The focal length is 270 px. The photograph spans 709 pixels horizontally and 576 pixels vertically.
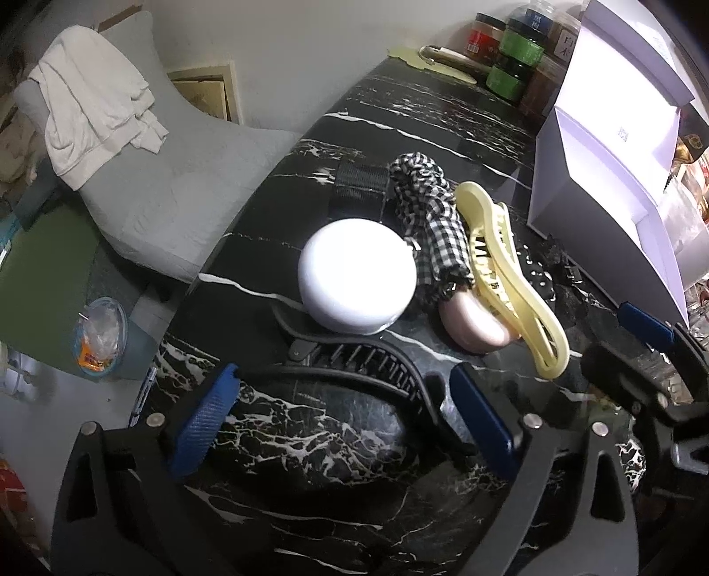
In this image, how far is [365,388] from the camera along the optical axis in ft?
0.387

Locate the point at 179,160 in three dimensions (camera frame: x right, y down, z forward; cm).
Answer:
(-41.9, -31.1, 54.2)

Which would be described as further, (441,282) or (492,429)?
(441,282)

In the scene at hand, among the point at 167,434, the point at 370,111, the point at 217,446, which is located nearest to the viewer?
the point at 167,434

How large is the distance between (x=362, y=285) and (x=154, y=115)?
0.769 metres

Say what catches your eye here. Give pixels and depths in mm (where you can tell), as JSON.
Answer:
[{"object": "checked scrunchie", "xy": [432, 213], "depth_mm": 128}, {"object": "black ribbed band", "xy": [361, 182]}, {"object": "bin", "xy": [102, 341]}, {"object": "white cloth", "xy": [98, 115]}, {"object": "black marble counter", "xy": [399, 115], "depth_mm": 232}, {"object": "pink round case", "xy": [472, 324], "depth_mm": 114}]

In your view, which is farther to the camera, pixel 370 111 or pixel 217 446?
pixel 370 111

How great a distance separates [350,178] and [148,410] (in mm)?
155

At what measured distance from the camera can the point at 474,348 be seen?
12.2 centimetres

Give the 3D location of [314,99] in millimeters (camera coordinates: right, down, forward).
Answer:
(-81, -481, 589)

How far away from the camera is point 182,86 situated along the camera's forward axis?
0.577 meters

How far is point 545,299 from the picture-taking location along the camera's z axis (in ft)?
0.410

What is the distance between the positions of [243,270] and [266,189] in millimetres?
63

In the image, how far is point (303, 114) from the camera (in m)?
0.639

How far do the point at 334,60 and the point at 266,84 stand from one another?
0.215 metres

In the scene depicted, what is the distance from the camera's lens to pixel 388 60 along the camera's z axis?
342mm

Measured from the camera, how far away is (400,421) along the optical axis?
11.2 centimetres

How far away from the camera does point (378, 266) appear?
0.350 feet
